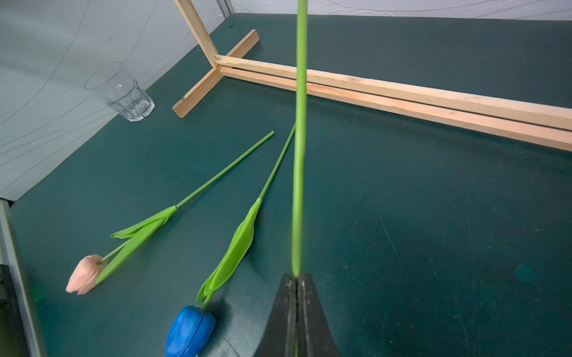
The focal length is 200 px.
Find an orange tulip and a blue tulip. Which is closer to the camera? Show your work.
Orange tulip: at (88, 269), depth: about 24.9 cm
Blue tulip: at (193, 325), depth: about 18.0 cm
Comparison: 18.0 < 24.9
Closer to the camera: blue tulip
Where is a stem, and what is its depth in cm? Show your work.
Pixel: (271, 133)
Opposite edges: (176, 207), (274, 132)
Apparent size = sqrt((274 - 176)^2 + (207 - 132)^2) = 123 px
Real size: about 18.3 cm
Distance from the camera = focal length * real size / apparent size = 200 * 18.3 / 123 = 29.8 cm
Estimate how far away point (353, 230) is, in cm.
22.3
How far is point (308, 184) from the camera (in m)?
0.267
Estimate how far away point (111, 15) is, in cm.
46.4
